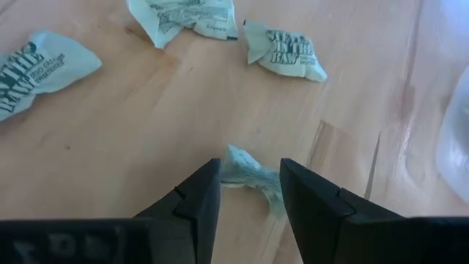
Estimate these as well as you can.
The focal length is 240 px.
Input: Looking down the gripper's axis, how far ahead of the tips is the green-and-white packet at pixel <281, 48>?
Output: 4.1 centimetres
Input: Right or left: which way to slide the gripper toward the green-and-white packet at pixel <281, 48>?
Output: Right
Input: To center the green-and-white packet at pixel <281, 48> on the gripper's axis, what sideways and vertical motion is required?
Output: 1.6 centimetres right; 5.2 centimetres up
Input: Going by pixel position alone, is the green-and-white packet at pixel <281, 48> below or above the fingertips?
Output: Above
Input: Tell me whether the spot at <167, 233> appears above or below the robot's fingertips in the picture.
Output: Below
